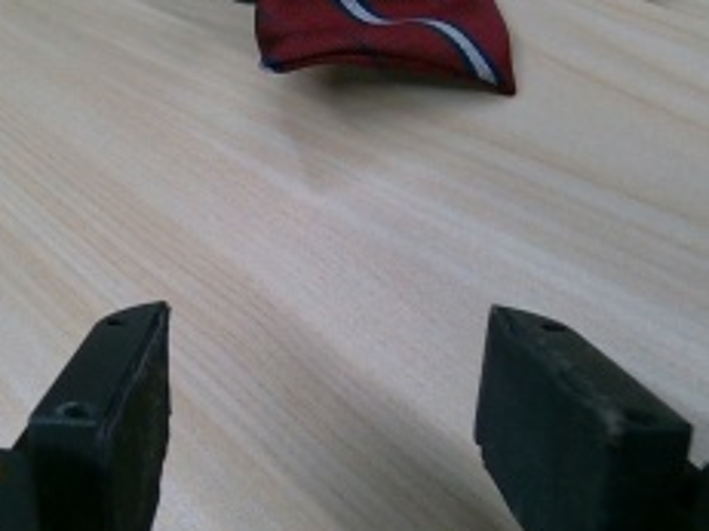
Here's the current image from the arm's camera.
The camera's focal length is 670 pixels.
closer: the spot at pixel (x=667, y=7) or the spot at pixel (x=29, y=53) = spot at pixel (x=667, y=7)
the spot at pixel (x=612, y=452) camera range (millimeters) = 69
camera-to-spot at pixel (x=375, y=400) distance (millimeters) = 138
the spot at pixel (x=664, y=431) or the spot at pixel (x=188, y=155) farther away = spot at pixel (x=188, y=155)
distance camera to the spot at pixel (x=72, y=388) (millimeters) = 71
distance the spot at pixel (x=188, y=155) to the spot at pixel (x=667, y=7) (millimeters) = 122
real distance the spot at pixel (x=72, y=388) to the spot at pixel (x=664, y=431) (millimeters) = 62
